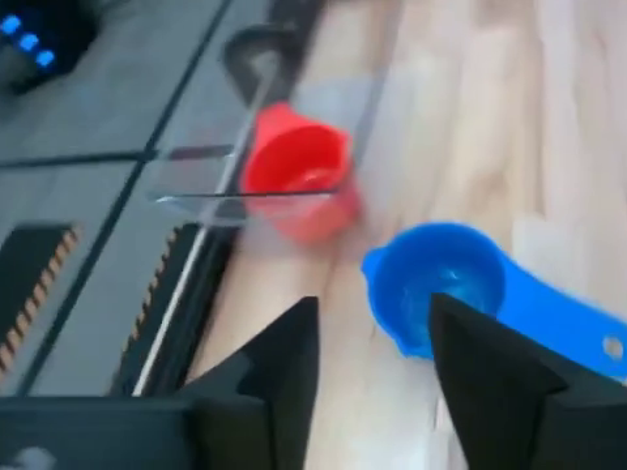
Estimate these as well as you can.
For this photo, is the red cup at [293, 167] or the blue measuring cup at [440, 280] closer to the camera?
the blue measuring cup
Camera distance of the spot at pixel [88, 46]? No need to be exact.
3105 mm
Estimate how far the red cup at [293, 167] lies from the blue measuring cup at [440, 280] in the physical scene. No need to be exact.
148 mm
How far are the spot at pixel [178, 383] and the spot at pixel [318, 252] from each other? No need to be exact.
145 mm
For this image, determine the depth of the spot at pixel [224, 216]. No need to be exact.
296 mm
From this vantage point, how far off is the spot at pixel [422, 354]? No need to be exact.
235 mm
What's the z-distance of the spot at pixel [178, 383] from the camera? No need to be exact.
322 mm
